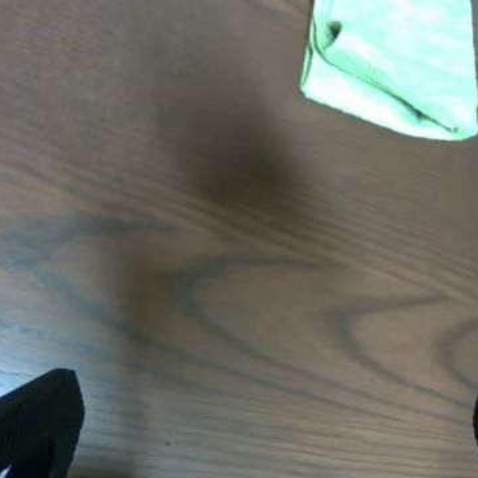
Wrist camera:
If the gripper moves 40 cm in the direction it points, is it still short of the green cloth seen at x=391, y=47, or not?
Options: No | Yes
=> No
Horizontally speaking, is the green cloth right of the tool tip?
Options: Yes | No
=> Yes
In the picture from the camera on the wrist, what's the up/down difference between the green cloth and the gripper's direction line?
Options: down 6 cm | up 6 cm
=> up 6 cm
